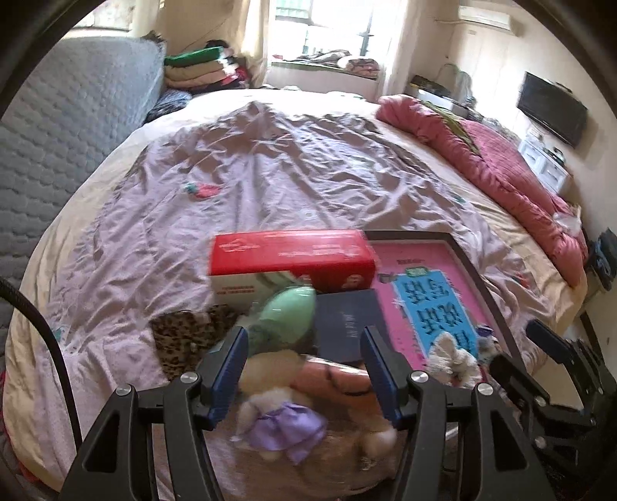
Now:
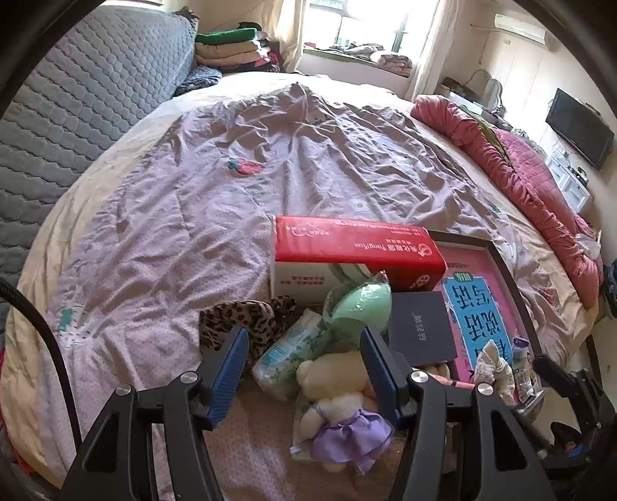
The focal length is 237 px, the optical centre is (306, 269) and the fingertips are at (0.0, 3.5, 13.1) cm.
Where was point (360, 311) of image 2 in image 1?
[279, 313]
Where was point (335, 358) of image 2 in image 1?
[266, 356]
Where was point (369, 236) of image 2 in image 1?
[296, 244]
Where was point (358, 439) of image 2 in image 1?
[284, 429]
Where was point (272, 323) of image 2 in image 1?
[210, 328]
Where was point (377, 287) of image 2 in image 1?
[296, 290]
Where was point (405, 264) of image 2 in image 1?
[331, 267]
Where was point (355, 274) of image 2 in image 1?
[280, 281]
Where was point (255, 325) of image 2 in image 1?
[194, 330]
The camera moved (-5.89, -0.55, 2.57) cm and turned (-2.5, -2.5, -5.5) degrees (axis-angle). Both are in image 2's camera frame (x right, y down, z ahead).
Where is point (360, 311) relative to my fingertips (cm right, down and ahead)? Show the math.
In image 1: (279, 313)
Lens distortion: small
With the camera's turn undone = (279, 313) rotated by (2.5, 2.5, 5.5) degrees = (286, 300)
Shift in x = 286 - 360 = -74 px
Pixels from centre = 286 - 306 = -20 px
Depth = (focal length * move right - pixels from centre * move ahead) / shift = (237 * (-5.89) - (-20) * 2.57) / (-74) = (-1395.93 - (-51.4)) / (-74) = -1344.53 / (-74) = 18.2 cm
Right of the camera ~ 4.3 cm
Down from the camera ~ 3.4 cm
Offset = (right, down, depth) - fingertips = (4.3, 3.4, 18.2) - (0.0, 3.5, 13.1) = (4.3, -0.1, 5.1) cm
If I closed now, would that point be between the fingertips? no
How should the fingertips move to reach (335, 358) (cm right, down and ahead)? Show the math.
In image 1: (266, 356)
Lens distortion: too large to triangulate
Depth by eye ~ 18.1 cm
Right of the camera ~ 2.4 cm
Down from the camera ~ 7.2 cm
Offset = (right, down, depth) - fingertips = (2.4, 7.2, 18.1) - (0.0, 3.5, 13.1) = (2.4, 3.7, 5.0) cm
If I closed now, would that point be between the fingertips? no
